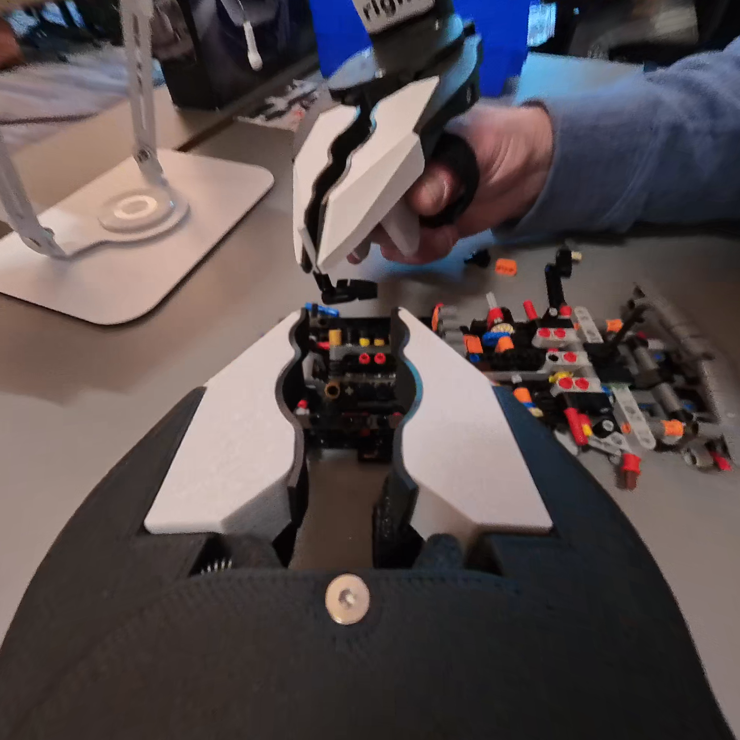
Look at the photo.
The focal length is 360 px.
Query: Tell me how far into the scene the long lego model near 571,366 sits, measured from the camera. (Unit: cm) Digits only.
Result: 19.0
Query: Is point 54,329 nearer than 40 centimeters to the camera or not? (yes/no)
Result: yes
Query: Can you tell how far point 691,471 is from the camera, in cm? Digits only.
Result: 19.5
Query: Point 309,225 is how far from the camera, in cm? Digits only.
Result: 13.2
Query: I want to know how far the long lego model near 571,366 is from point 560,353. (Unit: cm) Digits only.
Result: 0.8
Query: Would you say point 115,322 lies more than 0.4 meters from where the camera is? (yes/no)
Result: no
